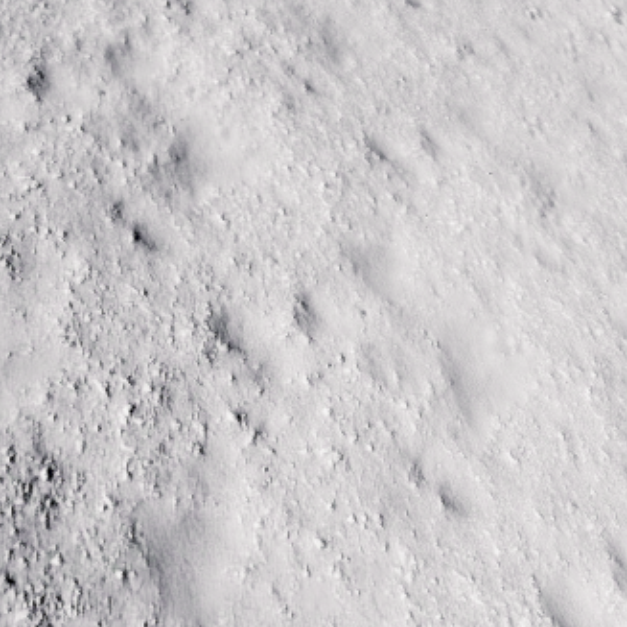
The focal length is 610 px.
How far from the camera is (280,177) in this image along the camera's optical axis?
26.0 ft

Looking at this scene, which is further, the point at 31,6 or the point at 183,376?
the point at 31,6

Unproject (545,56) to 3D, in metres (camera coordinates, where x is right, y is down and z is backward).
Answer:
(4.68, -5.30, -12.88)

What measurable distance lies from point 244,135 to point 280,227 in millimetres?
1468

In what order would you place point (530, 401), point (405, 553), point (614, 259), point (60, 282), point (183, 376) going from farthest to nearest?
point (614, 259)
point (530, 401)
point (405, 553)
point (183, 376)
point (60, 282)

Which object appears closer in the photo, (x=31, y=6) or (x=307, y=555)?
(x=307, y=555)

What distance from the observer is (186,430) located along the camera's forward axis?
231 inches

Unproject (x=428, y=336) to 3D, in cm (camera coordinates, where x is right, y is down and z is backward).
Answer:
(132, 22, -793)

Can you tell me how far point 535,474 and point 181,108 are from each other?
5.99 m

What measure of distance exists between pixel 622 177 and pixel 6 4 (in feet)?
34.5

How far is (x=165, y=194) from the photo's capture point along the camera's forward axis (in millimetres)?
6894

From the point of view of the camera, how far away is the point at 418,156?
9.51 metres

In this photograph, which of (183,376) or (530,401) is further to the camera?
(530,401)

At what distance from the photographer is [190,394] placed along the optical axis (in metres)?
6.04

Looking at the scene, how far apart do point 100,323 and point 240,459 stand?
1839 mm

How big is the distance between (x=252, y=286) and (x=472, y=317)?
3.07m

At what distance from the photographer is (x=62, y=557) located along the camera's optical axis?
4825mm

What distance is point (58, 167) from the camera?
20.3 feet

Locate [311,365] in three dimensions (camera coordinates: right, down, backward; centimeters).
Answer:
(-6, 52, -690)

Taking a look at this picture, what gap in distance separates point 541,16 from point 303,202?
9378mm

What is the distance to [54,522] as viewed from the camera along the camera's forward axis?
488 cm

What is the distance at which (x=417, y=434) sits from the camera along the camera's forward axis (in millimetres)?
7201

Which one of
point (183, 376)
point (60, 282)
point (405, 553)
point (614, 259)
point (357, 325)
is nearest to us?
point (60, 282)
